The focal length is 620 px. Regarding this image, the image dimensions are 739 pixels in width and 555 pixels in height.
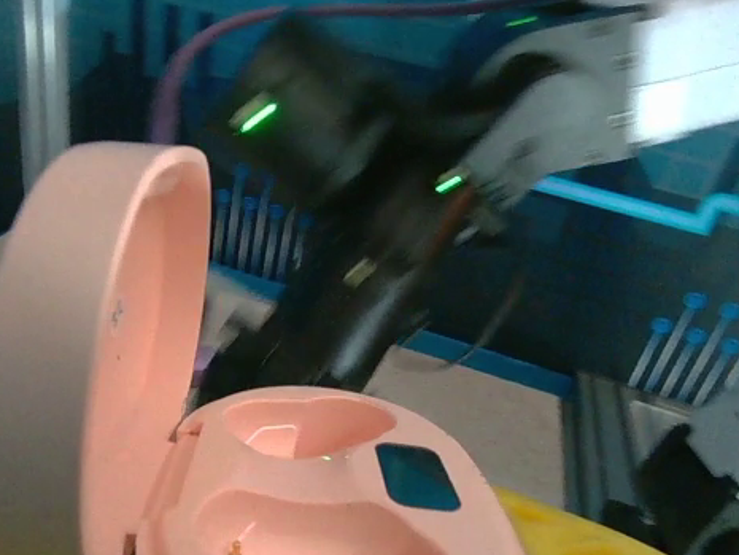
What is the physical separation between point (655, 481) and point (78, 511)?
452 millimetres

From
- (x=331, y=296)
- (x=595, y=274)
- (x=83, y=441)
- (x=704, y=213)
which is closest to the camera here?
(x=83, y=441)

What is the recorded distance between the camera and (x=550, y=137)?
245 mm

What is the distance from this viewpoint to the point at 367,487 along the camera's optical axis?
0.069 metres

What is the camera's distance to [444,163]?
0.854 ft

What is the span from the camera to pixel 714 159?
0.630 meters

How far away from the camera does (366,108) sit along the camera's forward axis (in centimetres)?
25.4

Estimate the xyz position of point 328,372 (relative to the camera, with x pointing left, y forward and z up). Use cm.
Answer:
(1.7, 24.9, -3.9)

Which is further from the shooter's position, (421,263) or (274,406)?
(421,263)

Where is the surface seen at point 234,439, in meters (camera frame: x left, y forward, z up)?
(0.017, 0.077, -0.021)

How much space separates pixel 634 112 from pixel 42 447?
25.5 cm

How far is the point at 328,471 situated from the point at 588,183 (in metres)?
0.648

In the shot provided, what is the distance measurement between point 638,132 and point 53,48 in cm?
71.8

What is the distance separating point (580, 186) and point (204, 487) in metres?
0.657

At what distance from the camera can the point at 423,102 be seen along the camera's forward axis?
262 millimetres

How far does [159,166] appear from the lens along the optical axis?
6.3 centimetres

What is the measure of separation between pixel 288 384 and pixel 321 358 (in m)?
0.023

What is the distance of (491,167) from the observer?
0.250 meters

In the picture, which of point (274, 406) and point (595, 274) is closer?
point (274, 406)

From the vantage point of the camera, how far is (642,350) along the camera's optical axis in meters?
0.721

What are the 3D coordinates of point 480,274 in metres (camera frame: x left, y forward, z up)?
(-0.128, 0.733, 0.003)

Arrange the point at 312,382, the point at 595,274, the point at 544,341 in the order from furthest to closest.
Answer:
the point at 544,341
the point at 595,274
the point at 312,382
